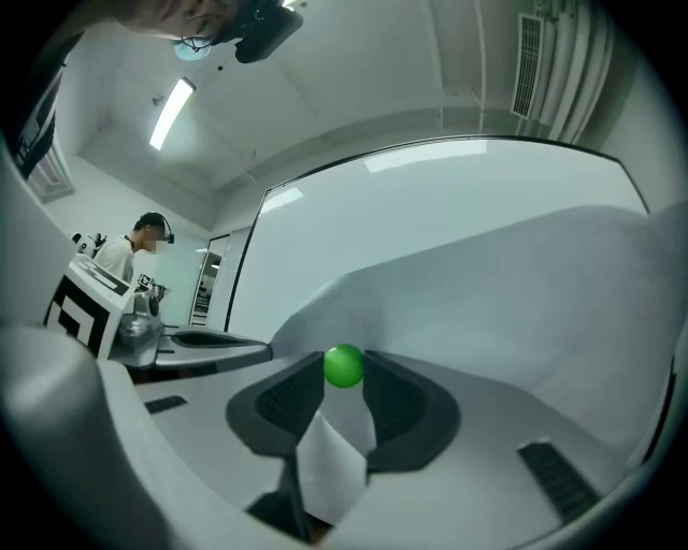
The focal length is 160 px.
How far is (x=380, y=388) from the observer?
85 millimetres

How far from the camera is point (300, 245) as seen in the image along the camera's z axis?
34.5 cm

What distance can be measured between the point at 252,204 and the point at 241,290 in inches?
96.43

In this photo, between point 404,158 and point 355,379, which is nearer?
point 355,379

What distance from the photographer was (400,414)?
2.53 inches

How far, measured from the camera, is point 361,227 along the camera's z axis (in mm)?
289

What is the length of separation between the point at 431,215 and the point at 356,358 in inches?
9.55

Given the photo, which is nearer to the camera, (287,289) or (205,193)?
(287,289)

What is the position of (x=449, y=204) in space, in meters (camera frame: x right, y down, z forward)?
(0.174, -0.113, 0.228)

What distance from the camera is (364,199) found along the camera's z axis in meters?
0.31

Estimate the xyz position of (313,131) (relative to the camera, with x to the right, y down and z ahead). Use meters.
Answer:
(-0.372, -1.728, 1.592)

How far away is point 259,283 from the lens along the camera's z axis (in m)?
0.37

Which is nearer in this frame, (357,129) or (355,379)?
(355,379)

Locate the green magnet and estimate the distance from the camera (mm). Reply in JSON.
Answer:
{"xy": [344, 366], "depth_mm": 102}

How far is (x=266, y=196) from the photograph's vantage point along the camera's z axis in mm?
505

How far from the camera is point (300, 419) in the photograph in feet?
0.23

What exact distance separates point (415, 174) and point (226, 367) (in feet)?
1.29

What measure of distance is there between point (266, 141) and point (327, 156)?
878mm

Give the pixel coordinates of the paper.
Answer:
(505, 313)
